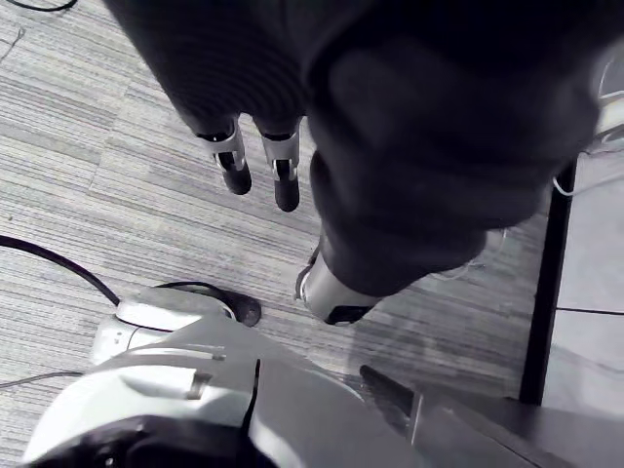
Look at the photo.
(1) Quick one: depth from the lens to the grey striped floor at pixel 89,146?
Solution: 54.7 cm
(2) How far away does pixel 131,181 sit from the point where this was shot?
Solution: 55.7 cm
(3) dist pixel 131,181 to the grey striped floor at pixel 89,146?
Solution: 9.5 cm
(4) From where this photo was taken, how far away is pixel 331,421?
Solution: 8.8 cm
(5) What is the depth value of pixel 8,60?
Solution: 52.4 cm
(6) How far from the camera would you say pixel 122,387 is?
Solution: 8.5 cm
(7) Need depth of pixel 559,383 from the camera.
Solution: 68.0 cm
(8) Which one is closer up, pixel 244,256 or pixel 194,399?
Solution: pixel 194,399
